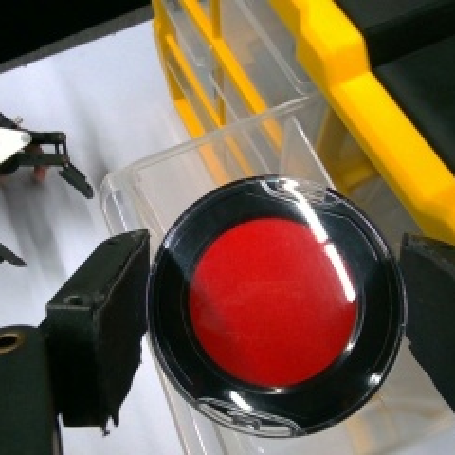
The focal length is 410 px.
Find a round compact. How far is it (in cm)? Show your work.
Location: (275, 300)
Edges: (182, 215), (366, 398)
Apparent size = sqrt((366 - 182)**2 + (398 - 215)**2) = 260 px
Actual size ~ 5.1 cm
Depth = focal length * actual size / apparent size = 410 * 5.1 / 260 = 8.0 cm
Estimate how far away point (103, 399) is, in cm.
6.7
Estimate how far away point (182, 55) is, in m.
0.382
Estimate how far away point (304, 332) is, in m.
0.080
